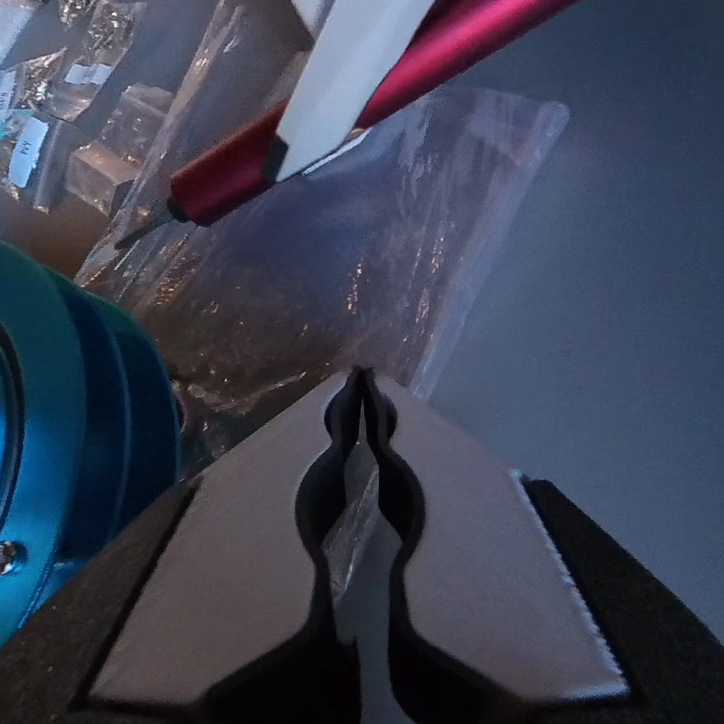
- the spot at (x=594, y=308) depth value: 0.157 metres
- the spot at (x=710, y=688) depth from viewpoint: 0.060 metres
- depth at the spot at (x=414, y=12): 0.151 metres
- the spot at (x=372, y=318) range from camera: 0.182 metres
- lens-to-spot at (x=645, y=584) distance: 0.073 metres
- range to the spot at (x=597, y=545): 0.080 metres
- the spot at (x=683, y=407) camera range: 0.140 metres
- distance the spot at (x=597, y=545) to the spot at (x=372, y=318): 0.114 metres
